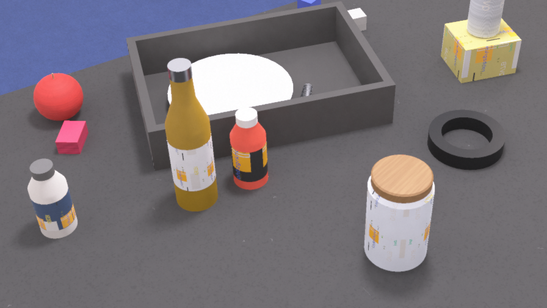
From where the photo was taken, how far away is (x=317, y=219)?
111.9 centimetres

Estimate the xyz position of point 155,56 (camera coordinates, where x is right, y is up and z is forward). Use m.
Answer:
(-0.201, 0.166, 1.371)

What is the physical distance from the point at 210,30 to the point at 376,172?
505 mm

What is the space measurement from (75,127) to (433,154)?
0.554 m

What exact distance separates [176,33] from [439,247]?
57.8cm

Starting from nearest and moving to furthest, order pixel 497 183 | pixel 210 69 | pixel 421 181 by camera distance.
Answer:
pixel 421 181, pixel 497 183, pixel 210 69

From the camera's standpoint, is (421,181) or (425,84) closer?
(421,181)

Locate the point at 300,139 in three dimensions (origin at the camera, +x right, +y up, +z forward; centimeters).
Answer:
(4.1, 2.3, 124.3)

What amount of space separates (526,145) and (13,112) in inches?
32.46

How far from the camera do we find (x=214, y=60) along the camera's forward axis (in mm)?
1381

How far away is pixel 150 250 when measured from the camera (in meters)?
1.086

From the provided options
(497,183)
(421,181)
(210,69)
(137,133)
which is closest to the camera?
(421,181)

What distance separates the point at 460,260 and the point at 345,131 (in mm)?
300

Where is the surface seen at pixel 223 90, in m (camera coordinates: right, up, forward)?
(-0.083, 0.107, 1.343)

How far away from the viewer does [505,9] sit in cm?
151.4

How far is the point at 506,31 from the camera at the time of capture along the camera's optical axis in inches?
52.63

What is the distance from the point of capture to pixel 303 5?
150.8cm

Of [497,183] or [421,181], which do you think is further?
[497,183]

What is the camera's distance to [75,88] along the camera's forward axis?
127.9 centimetres

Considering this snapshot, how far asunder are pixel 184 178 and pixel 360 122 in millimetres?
312

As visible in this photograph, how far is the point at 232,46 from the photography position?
1.399m

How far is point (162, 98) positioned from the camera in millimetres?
1339

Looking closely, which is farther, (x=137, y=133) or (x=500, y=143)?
(x=137, y=133)
